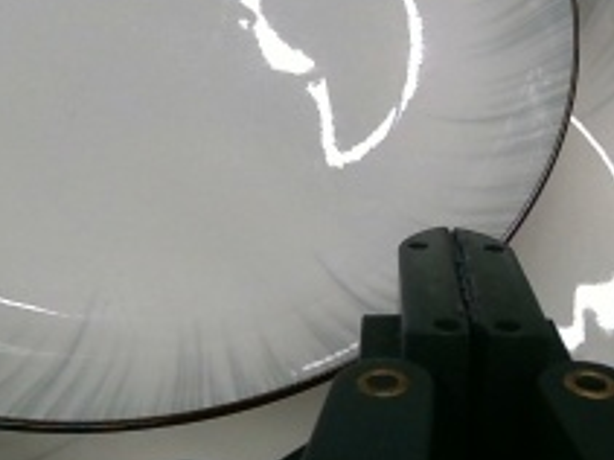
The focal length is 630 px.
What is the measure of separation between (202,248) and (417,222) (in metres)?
0.057

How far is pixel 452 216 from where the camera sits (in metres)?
0.156

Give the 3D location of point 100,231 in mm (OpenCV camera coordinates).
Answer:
(-54, 1, 177)

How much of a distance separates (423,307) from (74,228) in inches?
4.85

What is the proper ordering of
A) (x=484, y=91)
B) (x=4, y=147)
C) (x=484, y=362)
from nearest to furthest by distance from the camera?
(x=484, y=362)
(x=484, y=91)
(x=4, y=147)

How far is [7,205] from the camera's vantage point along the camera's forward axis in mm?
180

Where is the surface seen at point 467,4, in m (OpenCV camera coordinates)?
(0.044, -0.062, 0.172)

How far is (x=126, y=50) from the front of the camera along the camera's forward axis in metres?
0.194

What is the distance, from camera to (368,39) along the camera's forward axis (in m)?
0.186

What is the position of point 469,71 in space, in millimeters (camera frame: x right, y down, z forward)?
(44, -43, 167)

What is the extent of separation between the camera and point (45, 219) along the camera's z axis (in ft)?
0.588

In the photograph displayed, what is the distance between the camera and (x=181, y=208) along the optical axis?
0.177 metres

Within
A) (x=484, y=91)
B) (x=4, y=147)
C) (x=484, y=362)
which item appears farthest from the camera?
(x=4, y=147)

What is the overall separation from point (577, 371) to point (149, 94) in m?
0.153

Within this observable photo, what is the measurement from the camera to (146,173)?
183 millimetres

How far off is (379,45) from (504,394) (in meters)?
0.134

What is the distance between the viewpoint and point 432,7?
178mm

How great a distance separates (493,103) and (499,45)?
16 millimetres

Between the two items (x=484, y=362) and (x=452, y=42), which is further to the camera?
(x=452, y=42)

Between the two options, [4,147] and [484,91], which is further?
[4,147]

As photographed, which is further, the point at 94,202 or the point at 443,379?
the point at 94,202

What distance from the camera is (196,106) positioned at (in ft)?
0.621

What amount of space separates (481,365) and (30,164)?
14.9 centimetres
